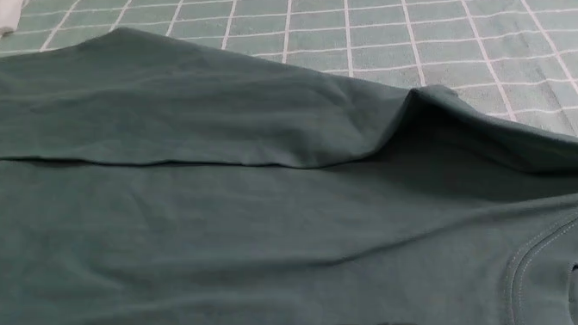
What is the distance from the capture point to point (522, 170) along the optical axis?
1.366 ft

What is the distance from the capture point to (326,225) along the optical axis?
398 millimetres

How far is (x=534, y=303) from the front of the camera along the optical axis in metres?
0.332

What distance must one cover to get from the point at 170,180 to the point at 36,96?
0.152 metres

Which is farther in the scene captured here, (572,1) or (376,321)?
(572,1)

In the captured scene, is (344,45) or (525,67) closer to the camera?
(525,67)

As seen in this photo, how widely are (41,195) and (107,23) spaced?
0.848 ft

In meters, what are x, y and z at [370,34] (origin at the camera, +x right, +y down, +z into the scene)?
(0.063, -0.099, 0.603)

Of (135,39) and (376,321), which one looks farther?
(135,39)

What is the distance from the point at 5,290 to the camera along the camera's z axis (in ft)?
1.259

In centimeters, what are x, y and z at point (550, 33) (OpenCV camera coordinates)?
(19.5, -9.6, 57.3)

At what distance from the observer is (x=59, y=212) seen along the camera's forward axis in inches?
17.01

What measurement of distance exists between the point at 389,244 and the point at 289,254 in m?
0.049

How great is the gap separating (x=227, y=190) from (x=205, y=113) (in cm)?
7.8

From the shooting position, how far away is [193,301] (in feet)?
1.181

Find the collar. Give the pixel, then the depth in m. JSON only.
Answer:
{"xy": [557, 261], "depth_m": 0.354}

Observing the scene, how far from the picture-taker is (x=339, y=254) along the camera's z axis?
0.376 m

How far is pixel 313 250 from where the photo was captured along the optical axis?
380 mm
